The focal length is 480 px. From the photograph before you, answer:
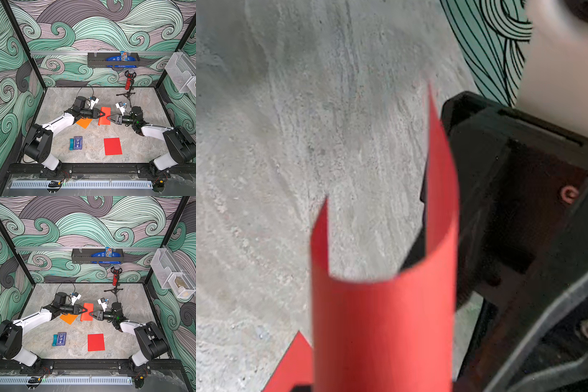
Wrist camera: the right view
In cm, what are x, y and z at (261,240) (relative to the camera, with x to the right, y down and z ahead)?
(-8.4, 2.5, 31.2)

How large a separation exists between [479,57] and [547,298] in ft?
1.964

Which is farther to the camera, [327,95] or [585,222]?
[327,95]

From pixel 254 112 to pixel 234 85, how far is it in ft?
0.070

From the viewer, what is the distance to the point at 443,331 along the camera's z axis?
71mm

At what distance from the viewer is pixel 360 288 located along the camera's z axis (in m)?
0.065

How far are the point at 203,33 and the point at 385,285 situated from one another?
0.285 meters

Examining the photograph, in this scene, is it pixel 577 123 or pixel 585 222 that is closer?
pixel 585 222

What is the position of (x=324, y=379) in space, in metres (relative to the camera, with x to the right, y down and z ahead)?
(-0.010, 0.024, 0.071)

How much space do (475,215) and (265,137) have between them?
200 mm

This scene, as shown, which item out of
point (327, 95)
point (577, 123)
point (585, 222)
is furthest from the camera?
point (327, 95)

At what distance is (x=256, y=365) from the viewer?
295mm

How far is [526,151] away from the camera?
0.567 feet

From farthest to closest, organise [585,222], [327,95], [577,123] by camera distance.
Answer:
[327,95] → [577,123] → [585,222]

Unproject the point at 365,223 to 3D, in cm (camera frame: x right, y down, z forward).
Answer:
(-2.2, 1.9, 40.1)

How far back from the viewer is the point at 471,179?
16.8cm

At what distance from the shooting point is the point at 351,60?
1.389 feet

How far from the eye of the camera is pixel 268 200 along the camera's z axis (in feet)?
1.056

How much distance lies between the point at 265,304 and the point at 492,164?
19.2 cm

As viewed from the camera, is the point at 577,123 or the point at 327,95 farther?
the point at 327,95

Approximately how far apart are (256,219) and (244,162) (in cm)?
3.5

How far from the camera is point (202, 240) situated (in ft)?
0.913

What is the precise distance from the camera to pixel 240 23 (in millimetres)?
325
